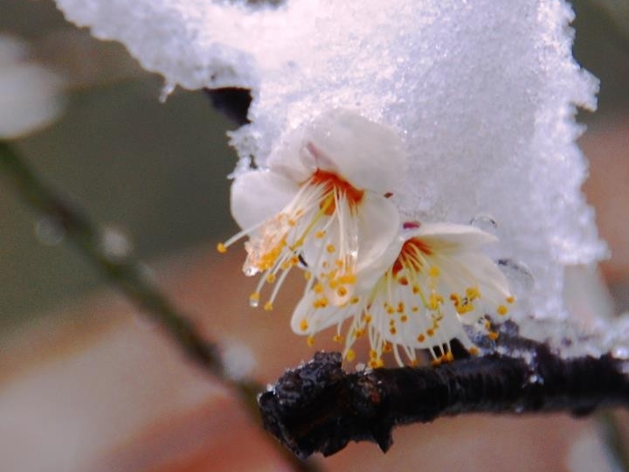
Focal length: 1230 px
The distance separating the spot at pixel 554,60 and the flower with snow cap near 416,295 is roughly 3.2cm.
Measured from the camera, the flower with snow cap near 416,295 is 14.4cm away.
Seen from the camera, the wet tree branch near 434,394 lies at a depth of 12.6cm.
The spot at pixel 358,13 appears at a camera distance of 13.6cm.
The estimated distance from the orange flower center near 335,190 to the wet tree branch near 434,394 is 2.6cm.
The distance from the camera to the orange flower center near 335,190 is 14.0cm.
